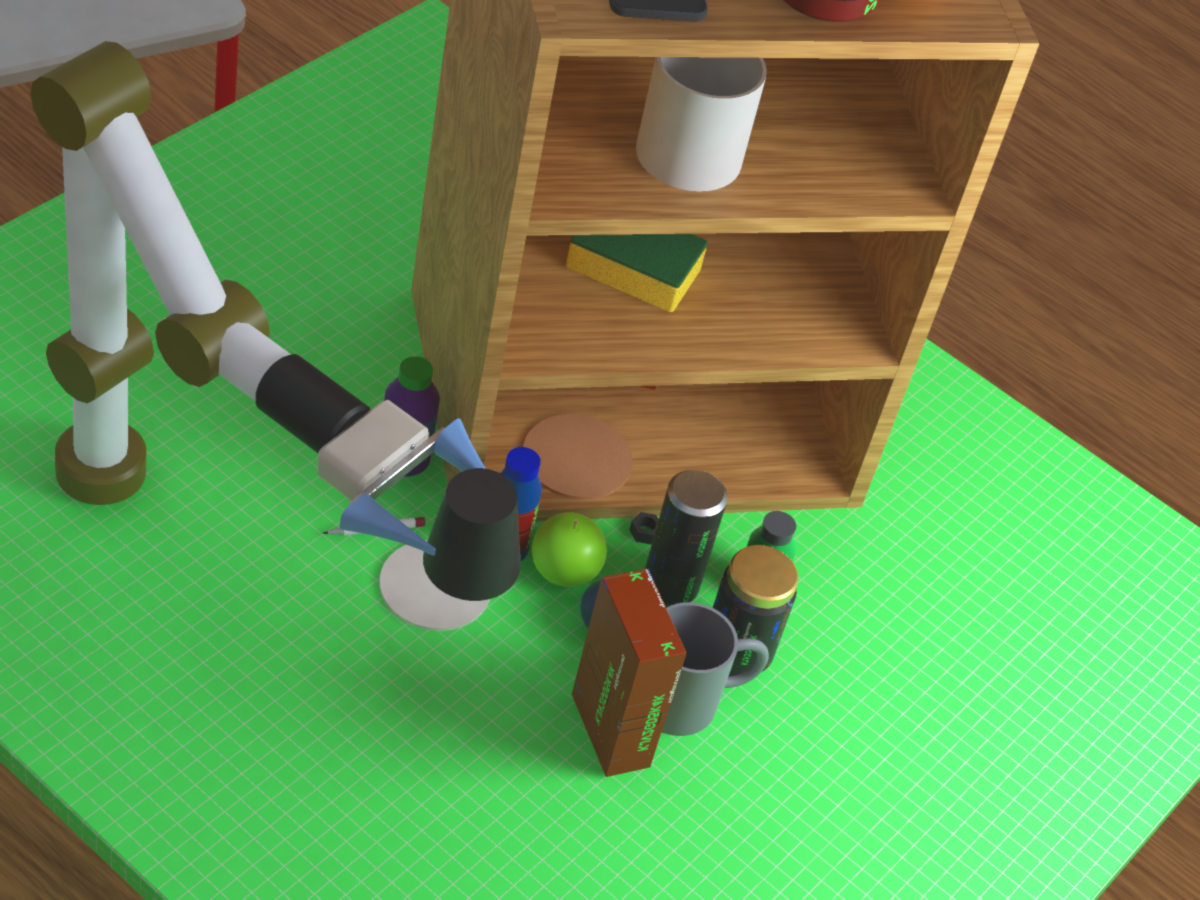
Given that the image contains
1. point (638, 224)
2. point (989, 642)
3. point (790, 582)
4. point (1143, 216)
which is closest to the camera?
point (638, 224)

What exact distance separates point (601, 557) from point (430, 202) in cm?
38.6

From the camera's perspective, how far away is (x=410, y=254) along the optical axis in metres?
2.25

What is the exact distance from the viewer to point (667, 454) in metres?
2.10

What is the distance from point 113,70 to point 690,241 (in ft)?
1.82

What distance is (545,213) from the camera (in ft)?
5.76

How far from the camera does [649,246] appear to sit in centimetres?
196.6

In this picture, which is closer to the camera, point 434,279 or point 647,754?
point 647,754

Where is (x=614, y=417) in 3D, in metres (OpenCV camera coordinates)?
(0.014, -0.031, 2.119)

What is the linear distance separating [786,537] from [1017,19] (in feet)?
1.63

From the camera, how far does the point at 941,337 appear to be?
11.216 feet

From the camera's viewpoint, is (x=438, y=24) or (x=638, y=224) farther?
(x=438, y=24)

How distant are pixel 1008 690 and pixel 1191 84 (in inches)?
89.33

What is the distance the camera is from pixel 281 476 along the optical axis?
6.643 feet

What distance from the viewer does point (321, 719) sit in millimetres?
1855

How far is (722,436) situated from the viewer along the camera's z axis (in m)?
2.13

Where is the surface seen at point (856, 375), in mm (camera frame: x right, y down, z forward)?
(228, -66, 1967)
